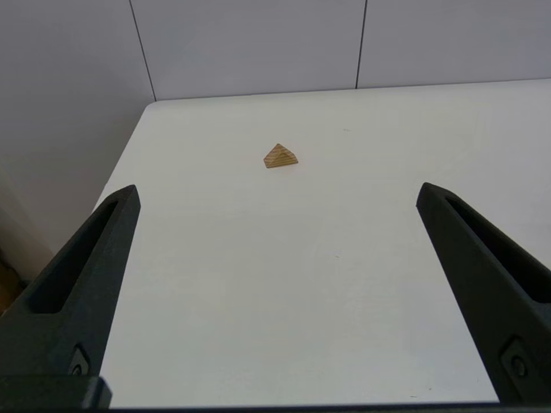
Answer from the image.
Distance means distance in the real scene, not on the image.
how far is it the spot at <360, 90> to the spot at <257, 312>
0.513 metres
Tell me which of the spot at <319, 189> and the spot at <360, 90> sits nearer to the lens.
the spot at <319, 189>
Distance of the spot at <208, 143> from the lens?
0.589 metres
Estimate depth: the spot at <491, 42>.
0.674 metres
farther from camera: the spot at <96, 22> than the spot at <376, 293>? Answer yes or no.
yes
